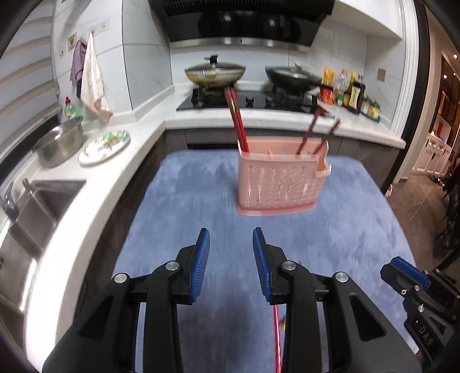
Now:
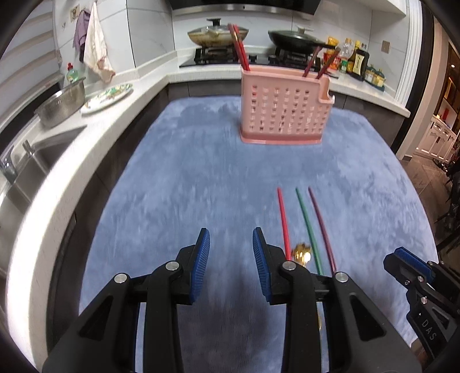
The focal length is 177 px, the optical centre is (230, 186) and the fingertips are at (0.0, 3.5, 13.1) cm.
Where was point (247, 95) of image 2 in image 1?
[244, 174]
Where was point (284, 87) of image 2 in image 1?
[280, 167]
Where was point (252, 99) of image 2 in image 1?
[249, 178]
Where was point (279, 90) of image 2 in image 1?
[275, 169]
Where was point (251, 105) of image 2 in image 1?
[247, 183]
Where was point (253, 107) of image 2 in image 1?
[249, 184]
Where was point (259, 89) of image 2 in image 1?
[256, 169]
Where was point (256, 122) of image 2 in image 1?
[253, 197]
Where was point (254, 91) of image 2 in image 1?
[251, 171]
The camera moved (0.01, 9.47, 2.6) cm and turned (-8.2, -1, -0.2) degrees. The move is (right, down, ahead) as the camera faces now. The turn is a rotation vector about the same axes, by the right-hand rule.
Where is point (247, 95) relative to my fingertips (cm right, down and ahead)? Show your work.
Same point in image 1: (244, 174)
Lens distortion: too large to triangulate
Estimated depth ≈ 27.6 cm
Right of the camera ≈ 2.9 cm
Down from the camera ≈ -15.8 cm
Offset = (right, down, depth) - fingertips = (2.9, -15.8, 27.6) - (0.0, 3.5, 13.1) = (2.9, -19.3, 14.5) cm
If I closed now, would that point be between the fingertips? no
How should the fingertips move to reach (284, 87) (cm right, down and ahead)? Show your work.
Same point in image 1: (280, 167)
Lens distortion: too large to triangulate
Estimated depth ≈ 25.6 cm
Right of the camera ≈ 9.1 cm
Down from the camera ≈ -16.7 cm
Offset = (right, down, depth) - fingertips = (9.1, -16.7, 25.6) - (0.0, 3.5, 13.1) = (9.1, -20.2, 12.5) cm
If I closed now, would that point be between the fingertips? no
